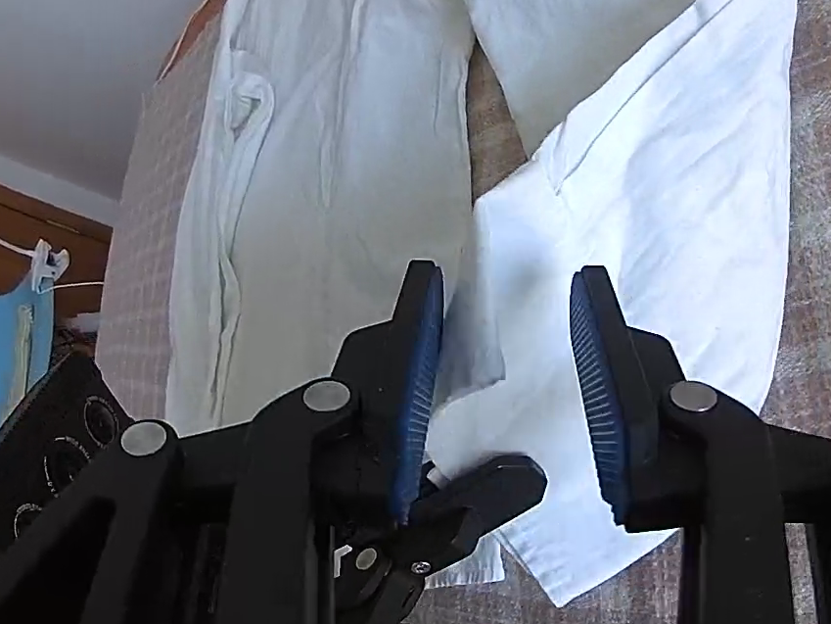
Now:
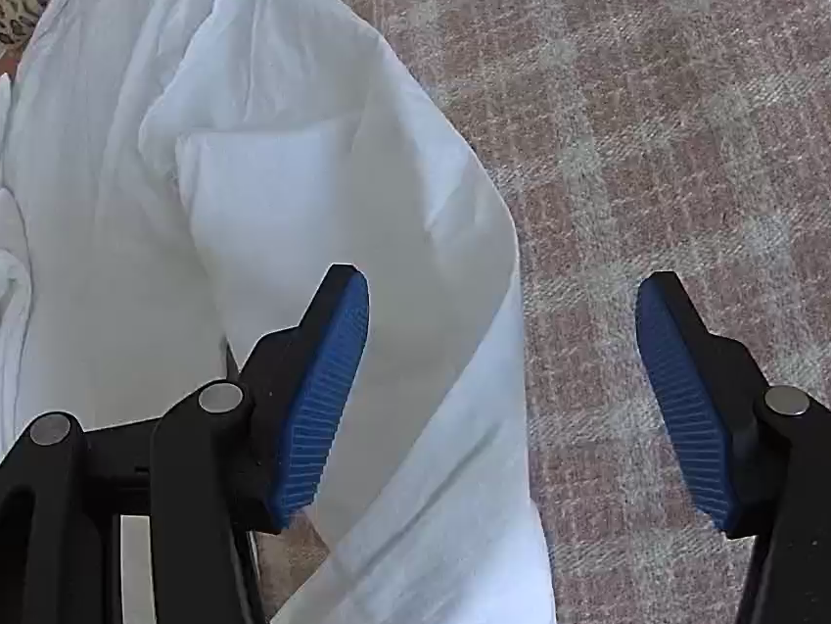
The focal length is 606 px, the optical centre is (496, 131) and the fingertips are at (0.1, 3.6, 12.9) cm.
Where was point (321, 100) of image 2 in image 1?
out of view
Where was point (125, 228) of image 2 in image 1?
[384, 9]
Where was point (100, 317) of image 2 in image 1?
[353, 86]
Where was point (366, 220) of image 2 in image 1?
out of view
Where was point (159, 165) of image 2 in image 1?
out of view
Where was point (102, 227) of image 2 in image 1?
[358, 21]
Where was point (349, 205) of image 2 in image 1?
out of view
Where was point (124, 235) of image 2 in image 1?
[383, 14]
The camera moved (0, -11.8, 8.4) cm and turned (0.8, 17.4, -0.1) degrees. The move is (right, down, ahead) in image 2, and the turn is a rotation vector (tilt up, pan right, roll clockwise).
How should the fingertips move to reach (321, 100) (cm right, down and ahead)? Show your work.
Match in image 1: out of view, so can't triangulate
Depth by eye: about 22.4 cm
Right of the camera: about -6.7 cm
Down from the camera: about -1.2 cm
Offset = (right, down, depth) - fingertips = (-6.7, -1.2, 22.4) - (0.1, 3.6, 12.9) = (-6.8, -4.8, 9.5) cm
Between the fingers? no
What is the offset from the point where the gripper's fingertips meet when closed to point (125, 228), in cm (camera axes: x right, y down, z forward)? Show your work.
Match in image 1: (384, 9)
Lens distortion: too large to triangulate
Depth by eye: about 25.6 cm
Right of the camera: about -18.3 cm
Down from the camera: about 4.8 cm
Offset = (right, down, depth) - fingertips = (-18.3, 4.8, 25.6) - (0.1, 3.6, 12.9) = (-18.4, 1.2, 12.7) cm
Between the fingers? no
